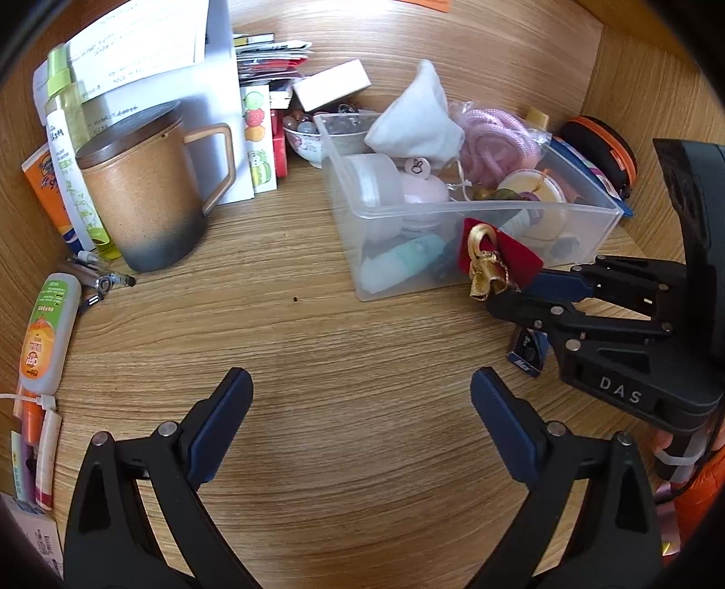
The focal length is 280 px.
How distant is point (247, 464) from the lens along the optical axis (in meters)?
0.11

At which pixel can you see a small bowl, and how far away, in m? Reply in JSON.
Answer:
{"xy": [308, 138], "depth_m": 0.234}

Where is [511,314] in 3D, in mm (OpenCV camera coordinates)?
(82, 12, 138)

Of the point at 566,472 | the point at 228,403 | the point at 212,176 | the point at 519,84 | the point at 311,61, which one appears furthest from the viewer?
the point at 519,84

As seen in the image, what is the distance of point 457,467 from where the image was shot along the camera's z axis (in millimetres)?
117

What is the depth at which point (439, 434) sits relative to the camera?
0.13 m

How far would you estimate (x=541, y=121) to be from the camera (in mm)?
299

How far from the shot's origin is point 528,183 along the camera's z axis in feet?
0.61

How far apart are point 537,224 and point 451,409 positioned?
12.8 centimetres

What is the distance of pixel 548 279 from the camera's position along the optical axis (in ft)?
0.48

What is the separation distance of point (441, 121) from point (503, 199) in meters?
0.07

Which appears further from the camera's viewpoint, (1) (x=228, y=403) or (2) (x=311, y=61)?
(2) (x=311, y=61)

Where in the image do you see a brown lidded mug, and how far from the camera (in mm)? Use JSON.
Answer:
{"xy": [145, 190], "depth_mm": 130}

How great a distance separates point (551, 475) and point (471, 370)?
109 millimetres

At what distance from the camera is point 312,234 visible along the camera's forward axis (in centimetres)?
21.7

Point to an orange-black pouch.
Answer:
(603, 154)

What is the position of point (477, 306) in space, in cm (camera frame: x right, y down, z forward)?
(8.0, 0.9, 18.3)

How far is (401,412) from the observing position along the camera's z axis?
13.6 centimetres

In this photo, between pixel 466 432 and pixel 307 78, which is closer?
pixel 466 432

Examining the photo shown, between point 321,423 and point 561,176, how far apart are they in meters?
0.33
